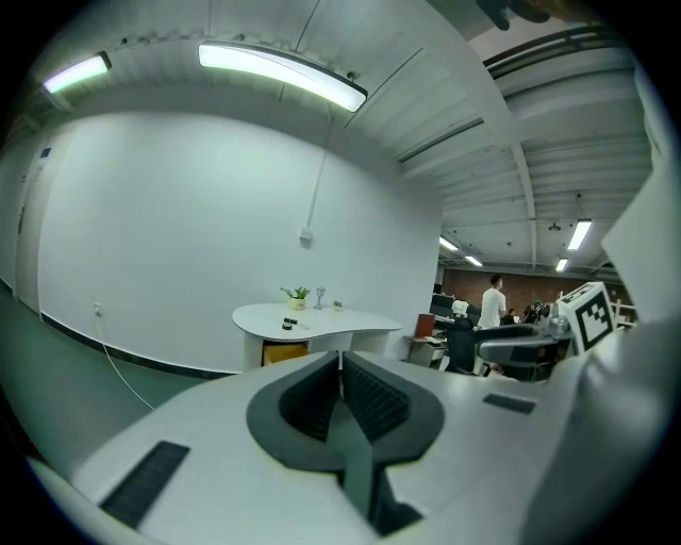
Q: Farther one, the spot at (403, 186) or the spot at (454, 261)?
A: the spot at (454, 261)
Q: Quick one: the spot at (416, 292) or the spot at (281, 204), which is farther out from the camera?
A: the spot at (416, 292)
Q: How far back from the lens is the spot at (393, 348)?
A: 6.2 ft
